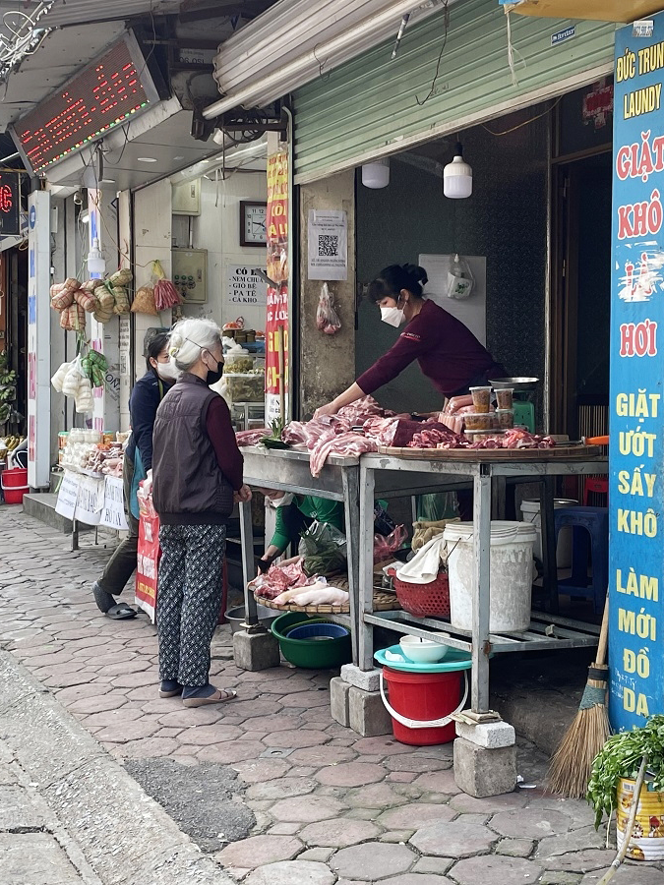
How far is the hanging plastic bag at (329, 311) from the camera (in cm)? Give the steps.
Edge pixels: (322, 282), (336, 332)
Real span ≈ 38.4 cm
Span in the image = √((336 - 322)² + (332 - 282)²) = 52 px
Focal length ≈ 1090 px
Distance = focal length · real span / span in the image = 1090 · 38.4 / 52 = 804.9 cm
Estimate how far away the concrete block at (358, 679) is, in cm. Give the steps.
Edge pixels: (340, 673), (379, 681)
Real span ≈ 19.9 cm
Span in the image = √((379 - 340)² + (681 - 673)²) = 40 px
Distance = focal length · real span / span in the image = 1090 · 19.9 / 40 = 542.3 cm
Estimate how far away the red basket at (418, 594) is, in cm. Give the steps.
Edge pixels: (396, 593), (449, 593)
Real span ≈ 25.9 cm
Span in the image = 449 - 396 = 53 px
Distance = focal length · real span / span in the image = 1090 · 25.9 / 53 = 532.7 cm
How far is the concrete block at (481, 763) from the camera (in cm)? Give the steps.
Edge pixels: (453, 767), (516, 767)
Real span ≈ 26.8 cm
Span in the image = 516 - 453 = 63 px
Distance = focal length · real span / span in the image = 1090 · 26.8 / 63 = 463.7 cm
